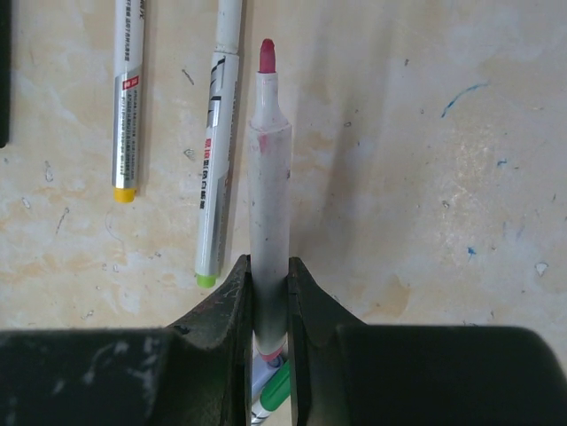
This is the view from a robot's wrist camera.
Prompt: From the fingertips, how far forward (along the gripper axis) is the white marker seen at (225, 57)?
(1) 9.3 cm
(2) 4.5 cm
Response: (2) 4.5 cm

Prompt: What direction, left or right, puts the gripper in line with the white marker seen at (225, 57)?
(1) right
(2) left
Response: (2) left

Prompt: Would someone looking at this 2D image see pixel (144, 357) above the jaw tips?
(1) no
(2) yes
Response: (1) no

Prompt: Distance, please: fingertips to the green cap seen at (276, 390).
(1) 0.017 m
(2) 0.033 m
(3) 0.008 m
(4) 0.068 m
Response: (4) 0.068 m

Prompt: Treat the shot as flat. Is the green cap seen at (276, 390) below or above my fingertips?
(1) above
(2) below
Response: (2) below

